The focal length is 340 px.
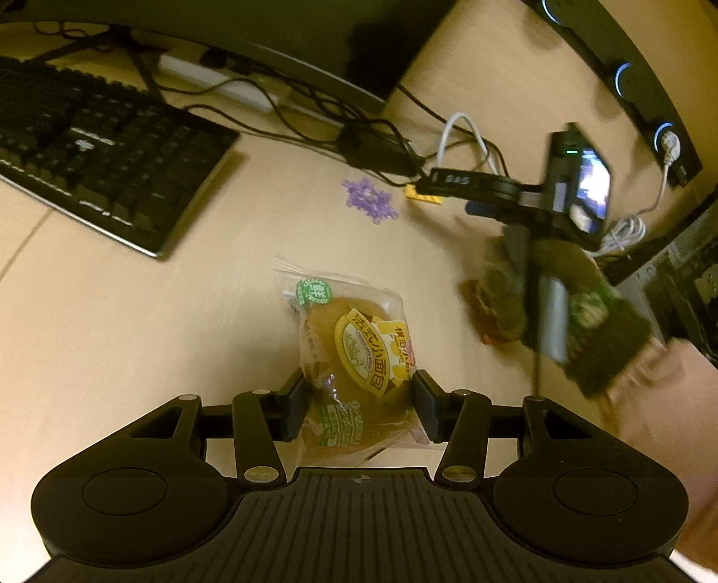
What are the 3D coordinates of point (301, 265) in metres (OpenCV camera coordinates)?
(-0.046, -0.024, 0.264)

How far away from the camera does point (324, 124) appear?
0.402 metres

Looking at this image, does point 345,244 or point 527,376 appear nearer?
point 345,244

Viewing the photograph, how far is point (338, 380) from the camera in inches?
5.16

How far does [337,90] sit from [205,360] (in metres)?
0.248

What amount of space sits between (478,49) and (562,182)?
259 mm

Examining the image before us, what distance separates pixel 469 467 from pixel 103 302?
21.2 cm

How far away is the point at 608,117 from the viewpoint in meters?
0.348

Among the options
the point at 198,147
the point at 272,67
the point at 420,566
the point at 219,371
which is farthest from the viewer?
the point at 272,67

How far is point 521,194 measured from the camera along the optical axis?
0.241 metres

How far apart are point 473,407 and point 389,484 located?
41 millimetres

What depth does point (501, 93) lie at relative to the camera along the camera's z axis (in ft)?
1.201

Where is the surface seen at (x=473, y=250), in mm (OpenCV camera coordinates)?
(146, -59, 416)

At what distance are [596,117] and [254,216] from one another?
0.487 m

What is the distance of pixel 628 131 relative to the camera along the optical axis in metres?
0.354

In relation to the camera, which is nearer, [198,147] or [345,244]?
[198,147]

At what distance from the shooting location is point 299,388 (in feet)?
0.397

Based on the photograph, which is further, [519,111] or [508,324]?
[519,111]

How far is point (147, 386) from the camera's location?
0.159 meters

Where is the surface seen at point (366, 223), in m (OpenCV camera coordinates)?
(0.007, -0.073, 0.333)

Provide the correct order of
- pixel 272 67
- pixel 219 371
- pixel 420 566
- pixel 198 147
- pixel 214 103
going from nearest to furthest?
pixel 420 566 < pixel 219 371 < pixel 198 147 < pixel 272 67 < pixel 214 103

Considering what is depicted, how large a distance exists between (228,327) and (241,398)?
0.398ft

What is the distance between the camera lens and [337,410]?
127 millimetres
